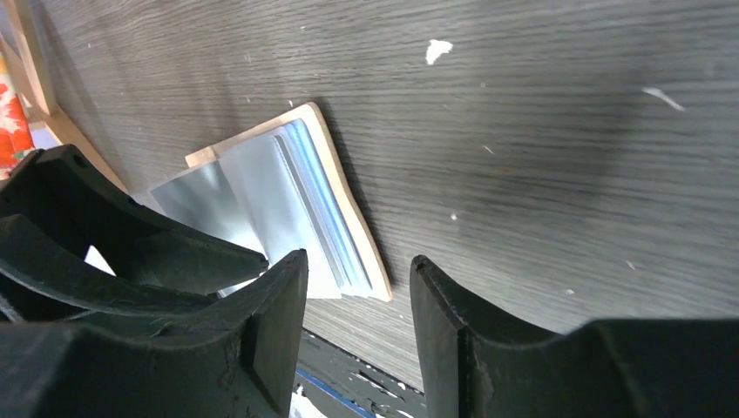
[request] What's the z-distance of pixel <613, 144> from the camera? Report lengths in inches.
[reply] Approximately 4.1 in
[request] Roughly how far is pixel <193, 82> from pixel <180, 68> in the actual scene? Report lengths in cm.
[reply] Approximately 1.4 cm
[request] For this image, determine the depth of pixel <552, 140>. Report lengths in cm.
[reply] Approximately 11.4 cm
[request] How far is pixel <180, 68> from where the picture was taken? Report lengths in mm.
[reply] Approximately 230 mm
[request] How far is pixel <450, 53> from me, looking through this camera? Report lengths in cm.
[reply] Approximately 12.2 cm
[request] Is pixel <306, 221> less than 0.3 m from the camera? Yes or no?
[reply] Yes
